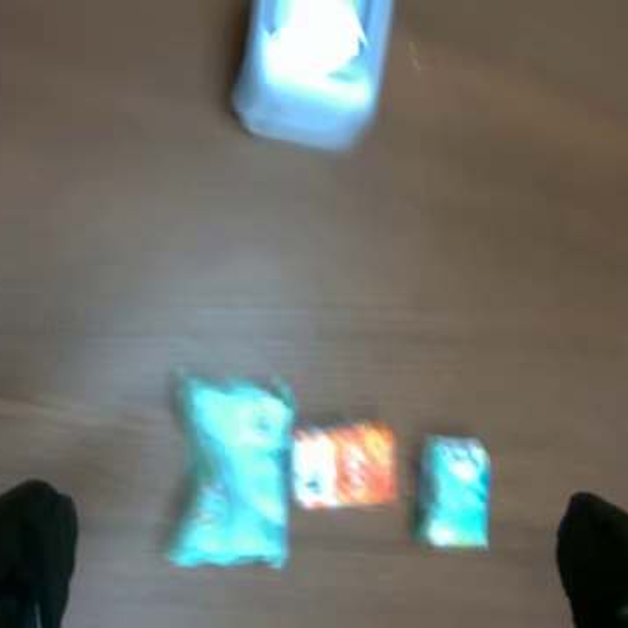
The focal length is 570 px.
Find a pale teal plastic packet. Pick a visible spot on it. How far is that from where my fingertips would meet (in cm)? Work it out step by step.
Where the fingertips would meet: pixel (304, 516), depth ≈ 9.5 cm
Pale teal plastic packet: pixel (236, 410), depth ≈ 39.1 cm
Forward = object depth − fingertip depth = 39.1 − 9.5 = 29.6 cm
Right of the fingertips ≈ -5.0 cm
Down from the fingertips ≈ 3.2 cm
Distance = √(forward² + right² + down²) = √(29.6² + (-5.0)² + 3.2²) = 30.2 cm
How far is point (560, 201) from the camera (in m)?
0.55
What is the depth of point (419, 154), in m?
0.50
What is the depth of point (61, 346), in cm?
36.9
